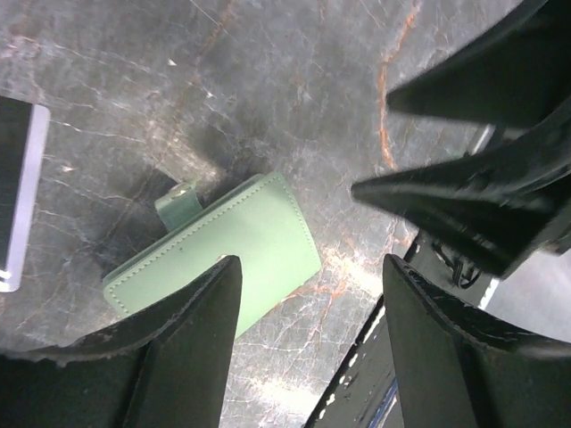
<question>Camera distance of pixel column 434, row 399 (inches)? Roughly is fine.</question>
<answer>3 inches</answer>
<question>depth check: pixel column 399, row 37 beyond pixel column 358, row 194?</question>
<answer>yes</answer>
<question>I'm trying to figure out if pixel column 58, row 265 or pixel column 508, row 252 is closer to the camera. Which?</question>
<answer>pixel column 508, row 252</answer>
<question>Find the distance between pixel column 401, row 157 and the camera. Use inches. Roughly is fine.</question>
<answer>11 inches</answer>
